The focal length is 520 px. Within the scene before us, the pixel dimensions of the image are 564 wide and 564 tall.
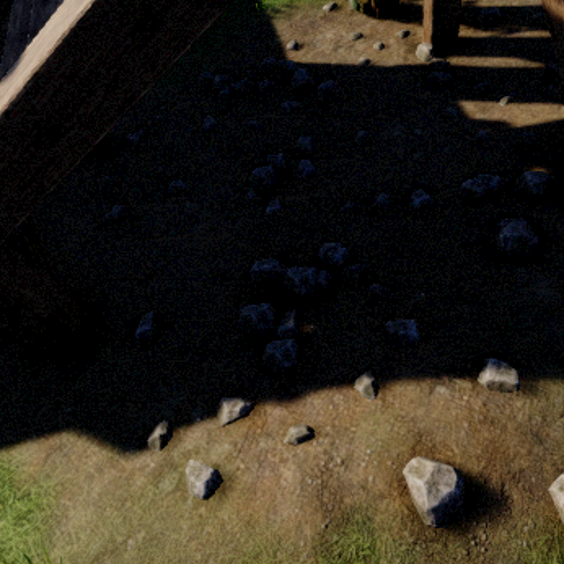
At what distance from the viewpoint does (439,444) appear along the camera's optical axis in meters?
3.10

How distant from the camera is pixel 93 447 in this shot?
370 centimetres

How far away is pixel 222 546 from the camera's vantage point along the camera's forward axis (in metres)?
2.97

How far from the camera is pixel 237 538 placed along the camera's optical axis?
2974mm

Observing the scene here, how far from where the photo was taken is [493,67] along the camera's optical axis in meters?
6.34

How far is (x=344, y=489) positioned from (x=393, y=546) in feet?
1.16

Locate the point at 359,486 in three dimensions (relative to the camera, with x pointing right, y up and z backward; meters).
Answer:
(0.43, -1.09, -3.01)

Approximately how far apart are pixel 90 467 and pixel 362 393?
182 cm

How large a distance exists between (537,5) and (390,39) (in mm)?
2095

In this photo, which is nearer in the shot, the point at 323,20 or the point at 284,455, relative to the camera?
the point at 284,455

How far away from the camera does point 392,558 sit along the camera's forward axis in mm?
2805

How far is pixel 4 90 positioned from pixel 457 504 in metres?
3.26

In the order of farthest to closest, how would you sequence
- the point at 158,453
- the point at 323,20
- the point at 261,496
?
the point at 323,20 > the point at 158,453 > the point at 261,496

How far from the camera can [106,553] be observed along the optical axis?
10.2ft

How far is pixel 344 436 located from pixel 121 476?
4.66ft

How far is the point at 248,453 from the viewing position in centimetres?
330

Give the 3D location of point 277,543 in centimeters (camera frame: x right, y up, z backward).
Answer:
(-2, -133, -292)

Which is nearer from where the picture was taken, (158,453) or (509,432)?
(509,432)

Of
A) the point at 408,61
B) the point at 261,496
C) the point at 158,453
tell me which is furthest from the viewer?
the point at 408,61

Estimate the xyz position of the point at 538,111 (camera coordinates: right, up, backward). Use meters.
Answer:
(2.87, 1.93, -5.60)

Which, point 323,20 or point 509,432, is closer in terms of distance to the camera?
point 509,432

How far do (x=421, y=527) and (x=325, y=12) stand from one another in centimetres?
766

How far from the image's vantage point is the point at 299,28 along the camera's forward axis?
7.91m
